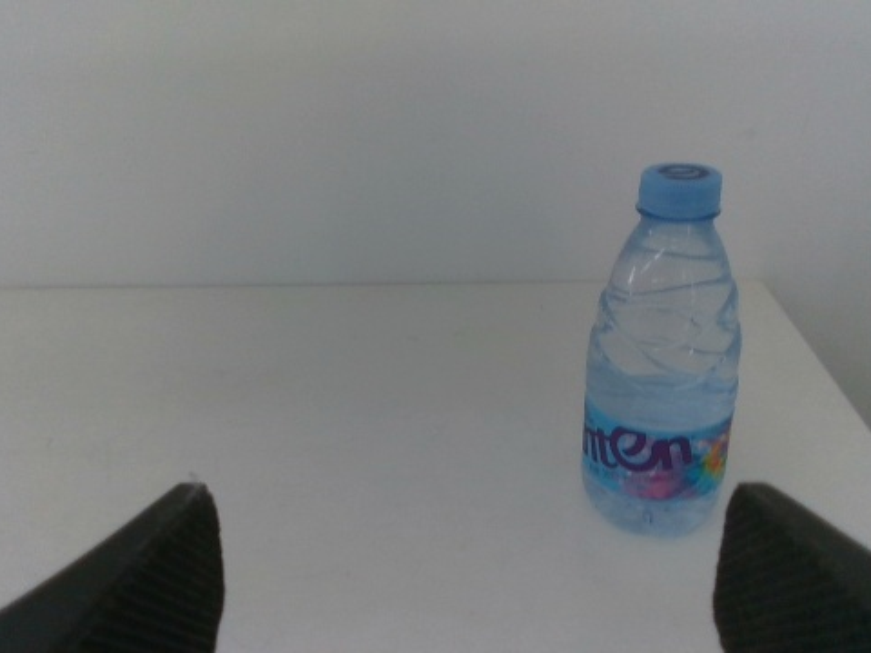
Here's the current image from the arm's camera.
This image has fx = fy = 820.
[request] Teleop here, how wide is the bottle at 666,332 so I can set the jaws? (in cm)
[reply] 6.2
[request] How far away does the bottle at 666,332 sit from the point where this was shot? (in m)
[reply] 0.332
